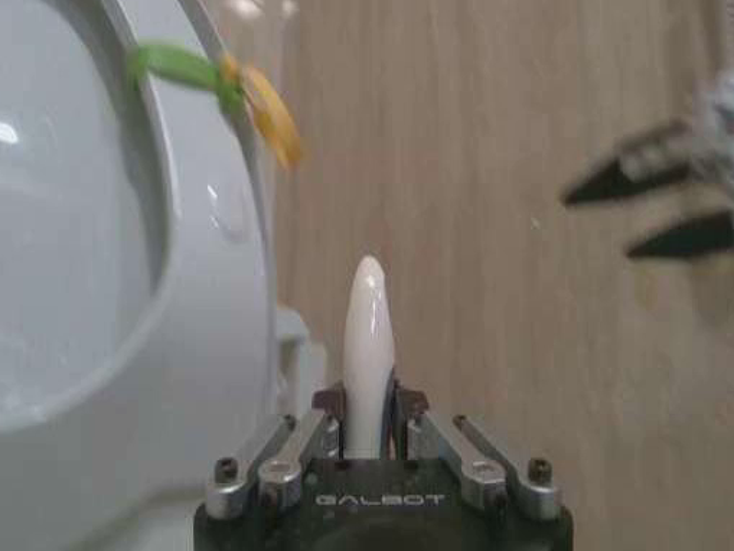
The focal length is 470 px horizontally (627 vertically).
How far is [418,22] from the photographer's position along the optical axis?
2.565ft

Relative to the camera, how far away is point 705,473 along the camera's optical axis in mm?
465

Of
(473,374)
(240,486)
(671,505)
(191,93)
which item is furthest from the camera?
(473,374)

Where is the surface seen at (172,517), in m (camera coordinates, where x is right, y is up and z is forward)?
(-0.139, -0.128, 0.333)

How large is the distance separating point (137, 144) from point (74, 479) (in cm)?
21.4

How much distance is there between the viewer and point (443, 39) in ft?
2.443

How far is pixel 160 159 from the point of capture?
1.205ft

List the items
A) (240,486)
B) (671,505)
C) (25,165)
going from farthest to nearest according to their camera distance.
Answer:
(671,505)
(25,165)
(240,486)

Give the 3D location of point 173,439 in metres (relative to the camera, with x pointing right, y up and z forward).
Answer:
(-0.135, -0.085, 0.326)

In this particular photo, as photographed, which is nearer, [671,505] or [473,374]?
[671,505]

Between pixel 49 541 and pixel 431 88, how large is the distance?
64.6 cm

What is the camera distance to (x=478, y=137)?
2.221 feet

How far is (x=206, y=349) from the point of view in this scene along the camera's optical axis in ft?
1.124

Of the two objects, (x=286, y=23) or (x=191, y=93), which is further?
(x=286, y=23)

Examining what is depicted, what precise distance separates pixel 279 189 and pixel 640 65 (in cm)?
62.6

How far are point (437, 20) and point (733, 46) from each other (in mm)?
402

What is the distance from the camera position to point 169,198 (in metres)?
0.354

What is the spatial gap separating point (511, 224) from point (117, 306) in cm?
47.0

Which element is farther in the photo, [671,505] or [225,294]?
[671,505]

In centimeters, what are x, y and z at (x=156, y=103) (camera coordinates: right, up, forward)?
(-17.2, 10.5, 37.3)

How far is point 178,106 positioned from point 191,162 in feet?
0.142

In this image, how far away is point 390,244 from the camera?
748mm

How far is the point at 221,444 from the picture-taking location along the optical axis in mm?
348
